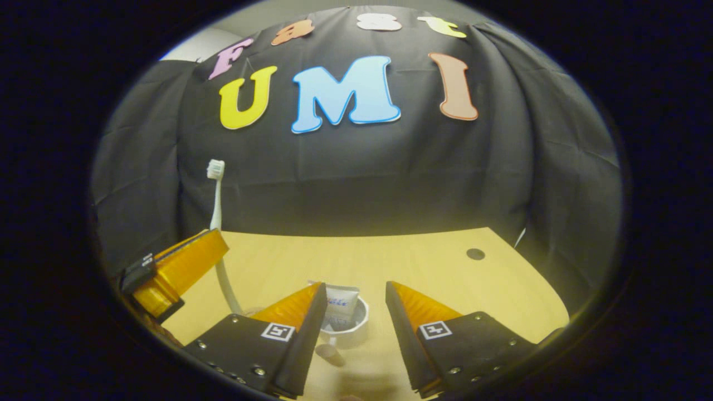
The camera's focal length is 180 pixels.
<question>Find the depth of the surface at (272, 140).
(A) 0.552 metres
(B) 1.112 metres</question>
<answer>A</answer>
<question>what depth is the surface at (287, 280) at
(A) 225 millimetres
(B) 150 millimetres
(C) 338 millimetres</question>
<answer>C</answer>
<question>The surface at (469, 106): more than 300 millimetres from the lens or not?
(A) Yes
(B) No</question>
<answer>A</answer>
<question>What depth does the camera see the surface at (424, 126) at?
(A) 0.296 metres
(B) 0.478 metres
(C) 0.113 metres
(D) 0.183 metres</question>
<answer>B</answer>
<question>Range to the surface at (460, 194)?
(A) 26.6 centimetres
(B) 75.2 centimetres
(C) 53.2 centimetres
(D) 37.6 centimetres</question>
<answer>C</answer>
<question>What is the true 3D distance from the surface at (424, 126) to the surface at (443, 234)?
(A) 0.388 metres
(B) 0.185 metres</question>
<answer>A</answer>
